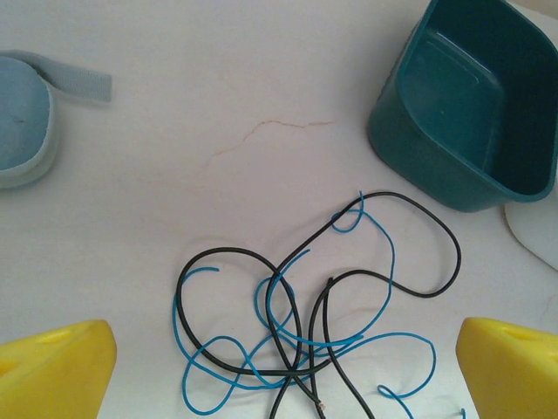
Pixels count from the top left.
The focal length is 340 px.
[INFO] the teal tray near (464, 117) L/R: Right
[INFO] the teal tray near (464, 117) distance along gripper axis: 31.4 centimeters
